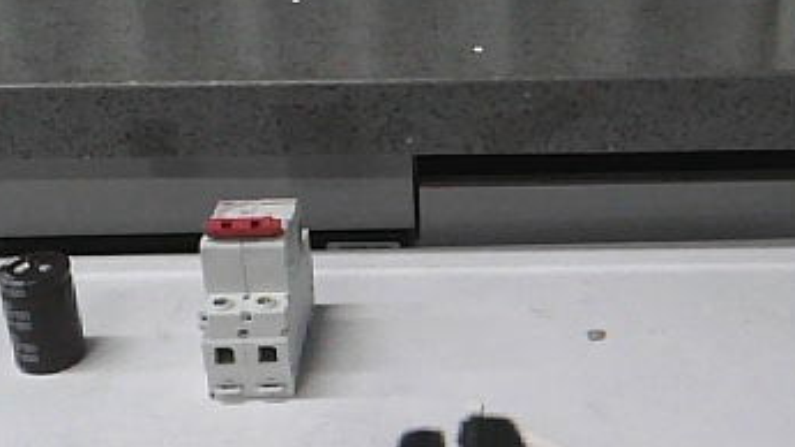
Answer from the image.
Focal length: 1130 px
Okay, and how long is the white boxy breaker?
Options: 2 inches | 3 inches
Answer: 3 inches
I want to know how far the white boxy breaker is from the camera.
Options: 33 inches | 10 inches | 59 inches | 18 inches
Answer: 18 inches
Could you tell me how far apart the small black cylinder located at column 40, row 314 and the white boxy breaker located at column 256, row 300 really are?
Options: 12 inches | 4 inches | 7 inches
Answer: 4 inches
Measure the small black cylinder for me, longest side.
Options: 2 inches | 1 inch
Answer: 2 inches
